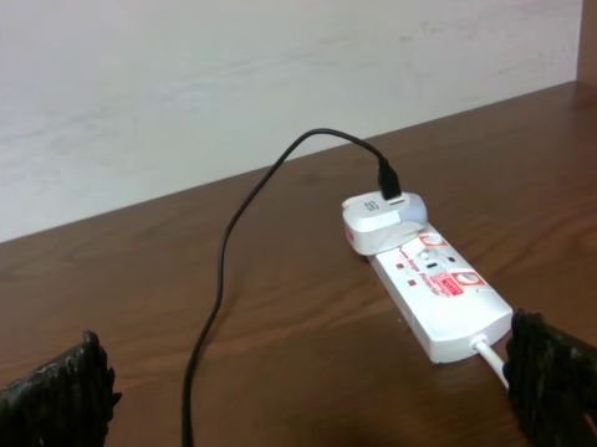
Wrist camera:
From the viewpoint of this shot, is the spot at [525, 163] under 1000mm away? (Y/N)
Y
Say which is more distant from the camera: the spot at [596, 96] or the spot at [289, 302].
spot at [596, 96]
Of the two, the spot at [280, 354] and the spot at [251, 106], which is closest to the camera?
spot at [280, 354]
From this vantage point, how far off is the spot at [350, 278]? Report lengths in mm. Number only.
364
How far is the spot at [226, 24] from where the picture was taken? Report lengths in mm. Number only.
518
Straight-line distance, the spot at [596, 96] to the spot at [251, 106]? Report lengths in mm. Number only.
495
